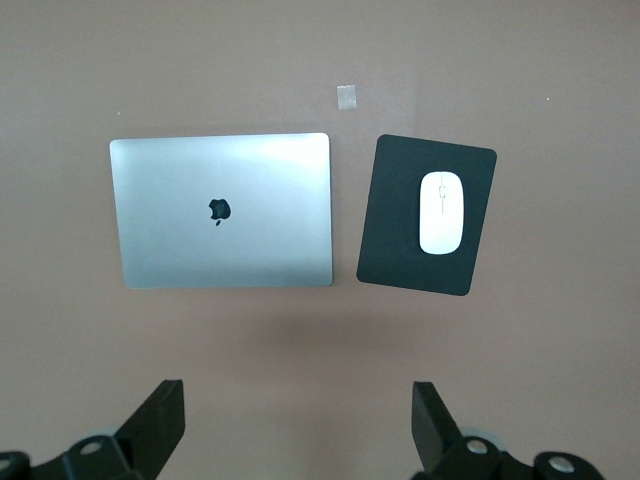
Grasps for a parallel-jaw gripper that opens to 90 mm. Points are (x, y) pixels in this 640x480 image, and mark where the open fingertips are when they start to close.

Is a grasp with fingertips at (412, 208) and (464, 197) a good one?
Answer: Yes

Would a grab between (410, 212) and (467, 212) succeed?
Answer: Yes

